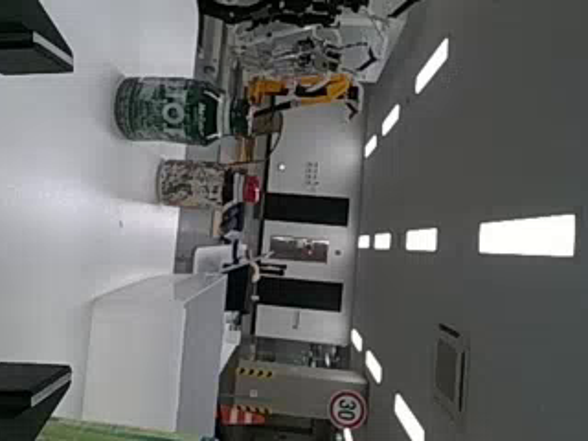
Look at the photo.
Input: farther from camera: the point at (6, 293) or the bin at (131, 353)?
a. the bin at (131, 353)
b. the point at (6, 293)
Output: a. the bin at (131, 353)
Input: farther from camera: the point at (440, 414) or the point at (179, 175)?
a. the point at (179, 175)
b. the point at (440, 414)
Output: b. the point at (440, 414)
Input: farther from camera: the point at (506, 296) or the point at (0, 111)?
a. the point at (0, 111)
b. the point at (506, 296)
Output: b. the point at (506, 296)
Input: farther from camera: the point at (465, 215) or the point at (513, 190)?
a. the point at (465, 215)
b. the point at (513, 190)
Output: a. the point at (465, 215)
Input: How much distance lies between the point at (6, 293) and the bin at (131, 353), point to point?
a. 8 cm
b. 28 cm
c. 51 cm
d. 15 cm
Output: d. 15 cm
